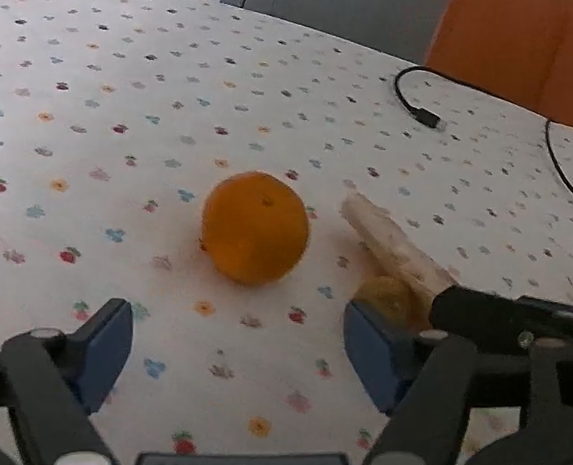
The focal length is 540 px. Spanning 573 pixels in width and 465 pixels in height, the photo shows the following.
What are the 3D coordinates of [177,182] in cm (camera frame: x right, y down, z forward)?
(-5.0, -2.3, 24.1)

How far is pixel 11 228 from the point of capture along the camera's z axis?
18.5 cm

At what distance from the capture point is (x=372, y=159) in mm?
322

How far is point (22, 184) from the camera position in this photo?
20.3cm

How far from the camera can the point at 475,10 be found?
61.8cm

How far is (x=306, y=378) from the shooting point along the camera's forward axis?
0.191m

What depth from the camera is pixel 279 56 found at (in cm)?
38.3

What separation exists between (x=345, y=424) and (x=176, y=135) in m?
0.164

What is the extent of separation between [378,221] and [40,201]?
145 millimetres

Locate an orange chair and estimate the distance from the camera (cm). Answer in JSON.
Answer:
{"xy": [543, 46], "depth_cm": 70.3}

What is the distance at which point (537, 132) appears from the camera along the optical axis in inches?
19.61

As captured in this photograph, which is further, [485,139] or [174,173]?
[485,139]

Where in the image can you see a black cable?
[420,113]

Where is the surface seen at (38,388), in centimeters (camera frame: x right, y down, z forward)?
(-3.9, 2.6, 7.7)

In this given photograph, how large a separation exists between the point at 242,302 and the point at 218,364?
0.101ft

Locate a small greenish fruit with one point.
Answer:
(384,296)

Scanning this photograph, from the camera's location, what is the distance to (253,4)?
5.159 feet

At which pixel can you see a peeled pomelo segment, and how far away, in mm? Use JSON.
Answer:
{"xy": [395, 249], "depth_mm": 227}

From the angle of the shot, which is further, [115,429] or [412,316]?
[412,316]

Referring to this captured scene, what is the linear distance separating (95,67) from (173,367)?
0.195m

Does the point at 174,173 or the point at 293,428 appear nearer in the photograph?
the point at 293,428
